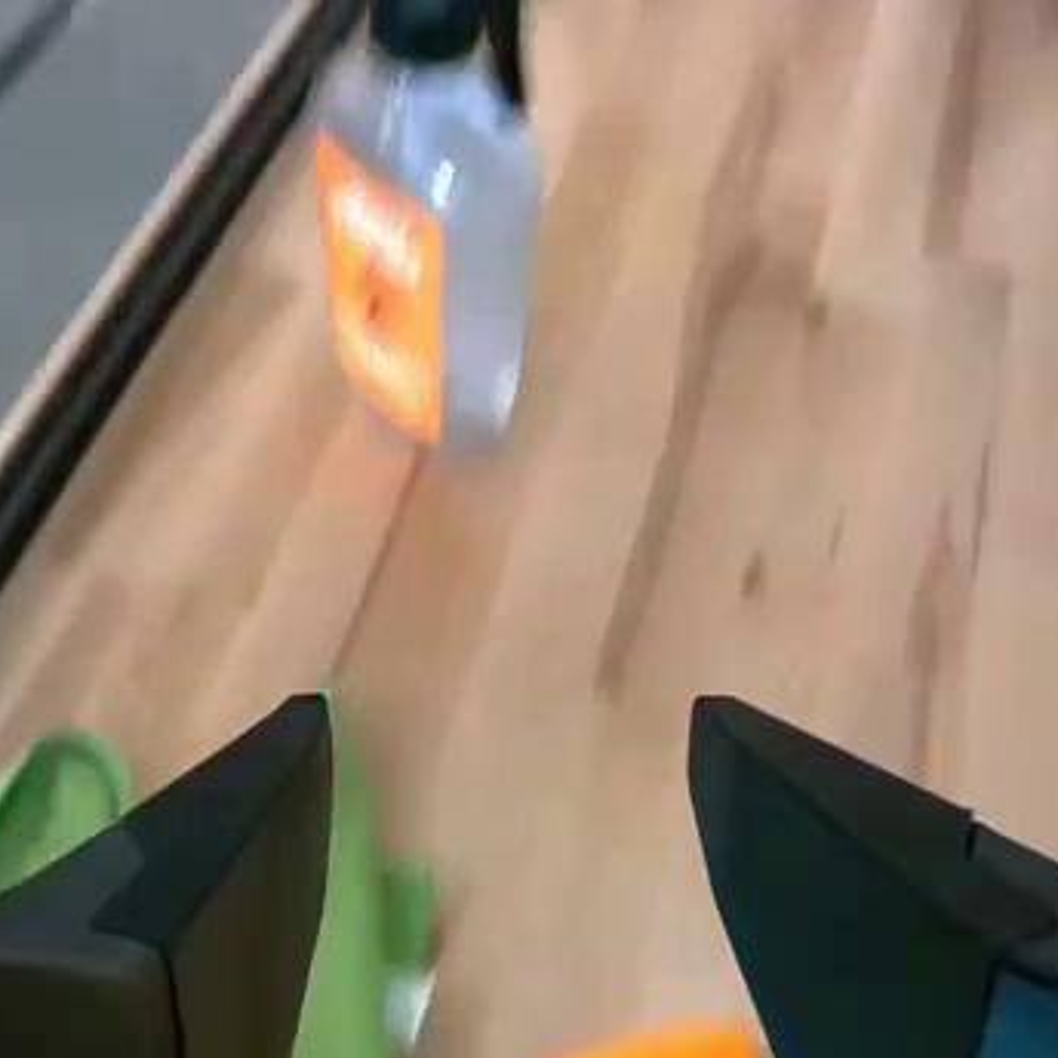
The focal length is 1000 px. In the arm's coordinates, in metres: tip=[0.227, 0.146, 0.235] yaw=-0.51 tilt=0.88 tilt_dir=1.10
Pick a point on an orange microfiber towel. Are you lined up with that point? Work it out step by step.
Orange microfiber towel: at (693, 1056)
Going straight down, the gripper lands at: (488, 1009)
Offset right in the image: about 0.063 m
Offset up in the image: about -0.014 m
Image right, in the arm's axes = (cos(yaw), sin(yaw)) = (cos(-0.51), sin(-0.51)) = (0.873, -0.488)
Image up, in the arm's axes = (-sin(yaw), cos(yaw)) = (0.488, 0.873)
Move = offset right * image right + offset up * image up = 0.063 * (0.873, -0.488) + (-0.014) * (0.488, 0.873) = (0.048, -0.043) m
New position = tip + move = (0.227, 0.146) + (0.048, -0.043) = (0.275, 0.103) m
Length of the move = sqrt(0.048^2 + (-0.043)^2) = 0.064 m
Lined up (within 0.02 m)? 0.064 >= 0.02, so no
